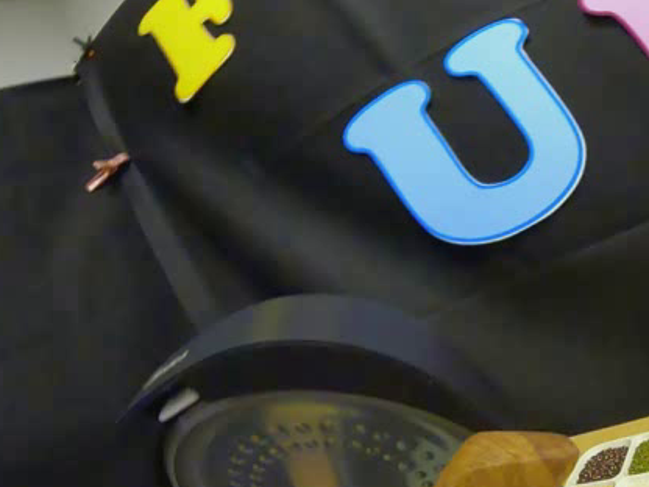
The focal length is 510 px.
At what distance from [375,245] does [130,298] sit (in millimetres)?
451

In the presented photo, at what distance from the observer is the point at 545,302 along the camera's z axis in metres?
0.62

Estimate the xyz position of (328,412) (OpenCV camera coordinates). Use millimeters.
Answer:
(0, 81, 201)

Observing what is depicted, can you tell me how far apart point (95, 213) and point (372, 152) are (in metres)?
0.53

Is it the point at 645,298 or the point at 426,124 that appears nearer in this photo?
the point at 645,298

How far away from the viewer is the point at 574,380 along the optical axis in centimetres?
60.5

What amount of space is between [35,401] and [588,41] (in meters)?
1.23

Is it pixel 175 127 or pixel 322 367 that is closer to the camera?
pixel 322 367

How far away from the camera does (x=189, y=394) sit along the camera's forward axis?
18.0cm

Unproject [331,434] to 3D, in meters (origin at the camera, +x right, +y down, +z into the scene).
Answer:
(0.000, 0.097, 0.210)

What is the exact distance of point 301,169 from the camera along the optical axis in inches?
30.06

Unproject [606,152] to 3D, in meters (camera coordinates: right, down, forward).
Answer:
(0.339, -0.145, 0.544)

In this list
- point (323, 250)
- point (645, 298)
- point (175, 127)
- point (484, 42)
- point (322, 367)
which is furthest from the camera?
point (175, 127)

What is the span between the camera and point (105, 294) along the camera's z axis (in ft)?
2.82

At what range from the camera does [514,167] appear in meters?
0.61

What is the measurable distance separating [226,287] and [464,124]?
0.47 meters

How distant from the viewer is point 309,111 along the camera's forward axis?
2.441 ft

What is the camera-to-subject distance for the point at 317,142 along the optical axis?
74.4cm

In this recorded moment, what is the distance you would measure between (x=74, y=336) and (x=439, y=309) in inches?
27.65

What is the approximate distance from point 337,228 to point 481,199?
0.22 meters

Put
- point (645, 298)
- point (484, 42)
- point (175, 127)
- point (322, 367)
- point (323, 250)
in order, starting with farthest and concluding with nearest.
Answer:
point (175, 127) → point (323, 250) → point (484, 42) → point (645, 298) → point (322, 367)

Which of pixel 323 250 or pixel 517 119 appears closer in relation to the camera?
pixel 517 119

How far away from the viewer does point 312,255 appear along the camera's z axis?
751 mm
